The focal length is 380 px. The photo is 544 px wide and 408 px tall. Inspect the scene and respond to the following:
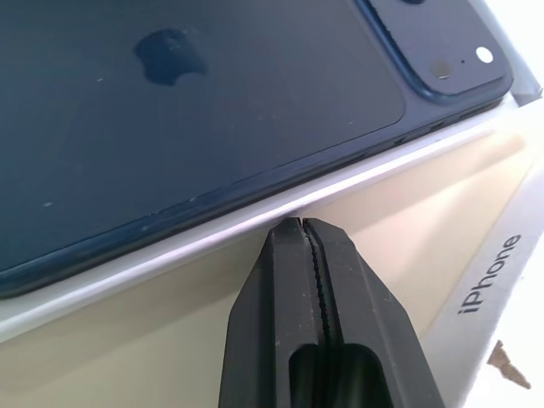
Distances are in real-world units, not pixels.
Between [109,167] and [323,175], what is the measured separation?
0.05 m

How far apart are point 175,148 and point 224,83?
21mm

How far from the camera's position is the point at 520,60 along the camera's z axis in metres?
0.13

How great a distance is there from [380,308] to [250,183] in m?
0.04

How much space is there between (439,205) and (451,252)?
0.02 metres

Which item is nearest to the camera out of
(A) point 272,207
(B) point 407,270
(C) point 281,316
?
(C) point 281,316

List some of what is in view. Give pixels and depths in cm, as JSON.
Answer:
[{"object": "phone", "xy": [159, 101], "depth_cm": 8.5}]

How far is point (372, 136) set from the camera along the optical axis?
0.10 meters

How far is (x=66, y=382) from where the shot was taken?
0.09m

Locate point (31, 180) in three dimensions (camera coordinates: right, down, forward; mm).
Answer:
(-48, -5, 73)

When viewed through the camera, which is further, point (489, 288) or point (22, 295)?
point (489, 288)

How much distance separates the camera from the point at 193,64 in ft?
0.30

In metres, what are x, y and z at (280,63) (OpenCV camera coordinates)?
(0.002, -0.037, 0.098)

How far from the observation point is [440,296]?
11.8 centimetres

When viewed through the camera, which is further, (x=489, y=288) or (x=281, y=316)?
(x=489, y=288)

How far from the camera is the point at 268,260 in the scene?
73 millimetres

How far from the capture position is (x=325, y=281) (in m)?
0.07

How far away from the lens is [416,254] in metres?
0.12
